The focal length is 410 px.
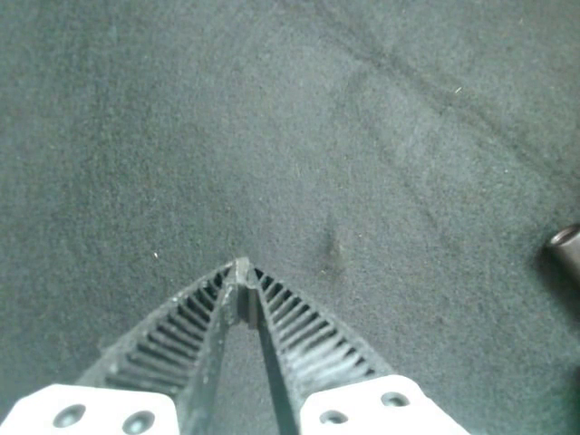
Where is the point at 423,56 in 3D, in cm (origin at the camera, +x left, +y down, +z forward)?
(-5.7, -6.9, 17.7)

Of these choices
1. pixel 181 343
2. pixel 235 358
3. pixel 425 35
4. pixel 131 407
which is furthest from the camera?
pixel 425 35

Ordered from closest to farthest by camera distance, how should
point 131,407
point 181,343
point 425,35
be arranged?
point 131,407
point 181,343
point 425,35

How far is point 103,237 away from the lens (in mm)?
149

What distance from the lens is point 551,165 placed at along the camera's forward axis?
16.9 cm

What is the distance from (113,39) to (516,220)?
6.98 inches

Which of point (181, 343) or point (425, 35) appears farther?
point (425, 35)

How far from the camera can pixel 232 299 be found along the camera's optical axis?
0.11 m

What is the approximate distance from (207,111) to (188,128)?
0.034 ft

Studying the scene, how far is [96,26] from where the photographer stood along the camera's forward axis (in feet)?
0.56

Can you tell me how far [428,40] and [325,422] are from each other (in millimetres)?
164

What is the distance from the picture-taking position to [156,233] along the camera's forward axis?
0.493 feet

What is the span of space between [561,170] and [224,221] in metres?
0.14

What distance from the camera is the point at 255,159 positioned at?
0.525 ft

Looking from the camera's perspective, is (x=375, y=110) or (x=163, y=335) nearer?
(x=163, y=335)

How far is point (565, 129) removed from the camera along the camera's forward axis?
0.17m

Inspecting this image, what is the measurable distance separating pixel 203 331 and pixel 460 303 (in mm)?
100

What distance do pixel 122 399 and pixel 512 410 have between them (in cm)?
13.3

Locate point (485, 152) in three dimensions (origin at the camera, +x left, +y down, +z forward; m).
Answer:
(-0.079, -0.026, 0.168)

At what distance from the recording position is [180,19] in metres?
0.17

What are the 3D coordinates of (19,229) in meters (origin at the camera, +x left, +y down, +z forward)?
(0.097, 0.005, 0.147)

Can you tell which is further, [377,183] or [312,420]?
[377,183]

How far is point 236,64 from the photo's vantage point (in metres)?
0.17
